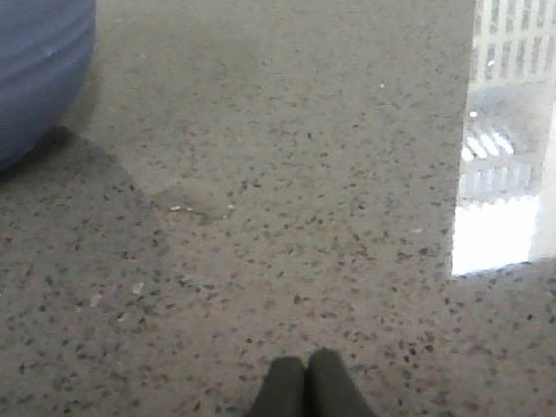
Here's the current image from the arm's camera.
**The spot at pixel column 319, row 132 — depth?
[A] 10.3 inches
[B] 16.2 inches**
A

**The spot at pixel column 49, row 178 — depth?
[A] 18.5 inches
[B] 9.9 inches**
B

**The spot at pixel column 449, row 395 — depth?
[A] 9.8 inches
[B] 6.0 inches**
B

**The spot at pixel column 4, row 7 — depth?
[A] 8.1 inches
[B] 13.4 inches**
A

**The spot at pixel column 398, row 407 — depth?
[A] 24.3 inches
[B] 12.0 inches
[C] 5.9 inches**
C

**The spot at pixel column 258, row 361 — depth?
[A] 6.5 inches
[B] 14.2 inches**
A

